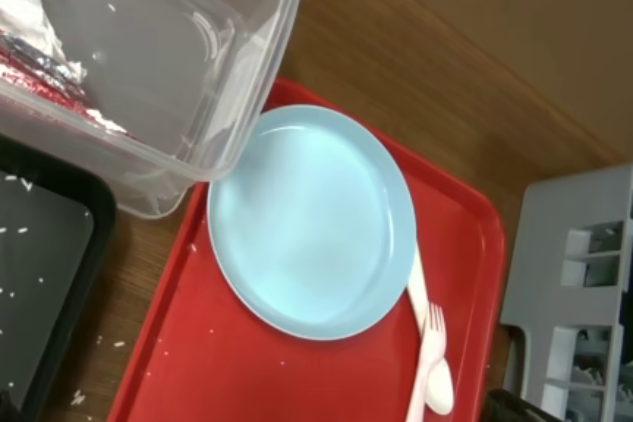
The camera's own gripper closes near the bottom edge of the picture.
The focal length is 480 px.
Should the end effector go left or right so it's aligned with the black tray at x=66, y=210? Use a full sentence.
With the gripper as reference, the black tray at x=66, y=210 sits to the left.

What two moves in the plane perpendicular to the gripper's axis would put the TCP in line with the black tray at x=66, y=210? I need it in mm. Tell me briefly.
Go 123 mm to the left and 45 mm down.

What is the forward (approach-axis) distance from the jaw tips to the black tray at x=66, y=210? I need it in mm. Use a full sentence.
Measured along the approach axis, the fingertips are short of the black tray at x=66, y=210 by 223 mm.

